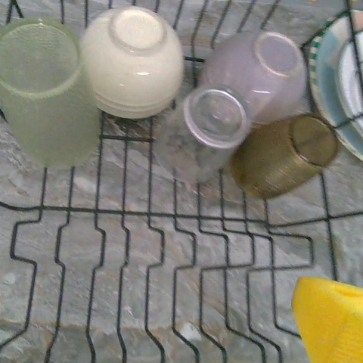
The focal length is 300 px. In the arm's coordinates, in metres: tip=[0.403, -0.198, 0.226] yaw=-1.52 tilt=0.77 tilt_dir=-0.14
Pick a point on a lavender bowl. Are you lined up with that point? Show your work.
Lavender bowl: at (254, 75)
Spot straight below the gripper: (105, 282)
Gap right in the picture ≈ 0.129 m
Gap up in the picture ≈ 0.187 m
Picture right, in the arm's axes = (cos(yaw), sin(yaw)) = (cos(-1.52), sin(-1.52)) = (0.051, -0.999)
Picture up, in the arm's axes = (-sin(yaw), cos(yaw)) = (0.999, 0.051)
Move = gap right × picture right + gap up × picture up = 0.129 × (0.051, -0.999) + 0.187 × (0.999, 0.051) = (0.193, -0.119) m
New position = tip + move = (0.403, -0.198) + (0.193, -0.119) = (0.596, -0.317) m
Distance to move = √(0.193² + (-0.119)²) = 0.227 m
Lined up (within 0.02 m)? 0.227 ≥ 0.02, so no
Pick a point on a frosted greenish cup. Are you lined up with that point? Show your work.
Frosted greenish cup: at (43, 91)
Spot straight below the gripper: (105, 282)
Gap right in the picture ≈ -0.050 m
Gap up in the picture ≈ 0.114 m
Picture right, in the arm's axes = (cos(yaw), sin(yaw)) = (cos(-1.52), sin(-1.52)) = (0.051, -0.999)
Picture up, in the arm's axes = (-sin(yaw), cos(yaw)) = (0.999, 0.051)
Move = gap right × picture right + gap up × picture up = -0.050 × (0.051, -0.999) + 0.114 × (0.999, 0.051) = (0.111, 0.056) m
New position = tip + move = (0.403, -0.198) + (0.111, 0.056) = (0.514, -0.142) m
Distance to move = √(0.111² + 0.056²) = 0.124 m
Lined up (within 0.02 m)? 0.124 ≥ 0.02, so no
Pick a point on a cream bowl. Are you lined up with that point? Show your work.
Cream bowl: at (133, 60)
Spot straight below the gripper: (105, 282)
Gap right in the picture ≈ 0.012 m
Gap up in the picture ≈ 0.187 m
Picture right, in the arm's axes = (cos(yaw), sin(yaw)) = (cos(-1.52), sin(-1.52)) = (0.051, -0.999)
Picture up, in the arm's axes = (-sin(yaw), cos(yaw)) = (0.999, 0.051)
Move = gap right × picture right + gap up × picture up = 0.012 × (0.051, -0.999) + 0.187 × (0.999, 0.051) = (0.187, -0.002) m
New position = tip + move = (0.403, -0.198) + (0.187, -0.002) = (0.590, -0.200) m
Distance to move = √(0.187² + (-0.002)²) = 0.187 m
Lined up (within 0.02 m)? 0.187 ≥ 0.02, so no
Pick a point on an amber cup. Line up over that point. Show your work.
Amber cup: at (285, 155)
Spot straight below the gripper: (105, 282)
Gap right in the picture ≈ 0.141 m
Gap up in the picture ≈ 0.103 m
Picture right, in the arm's axes = (cos(yaw), sin(yaw)) = (cos(-1.52), sin(-1.52)) = (0.051, -0.999)
Picture up, in the arm's axes = (-sin(yaw), cos(yaw)) = (0.999, 0.051)
Move = gap right × picture right + gap up × picture up = 0.141 × (0.051, -0.999) + 0.103 × (0.999, 0.051) = (0.110, -0.136) m
New position = tip + move = (0.403, -0.198) + (0.110, -0.136) = (0.513, -0.334) m
Distance to move = √(0.110² + (-0.136)²) = 0.175 m
Lined up before the move (within 0.02 m)? 0.175 ≥ 0.02, so no
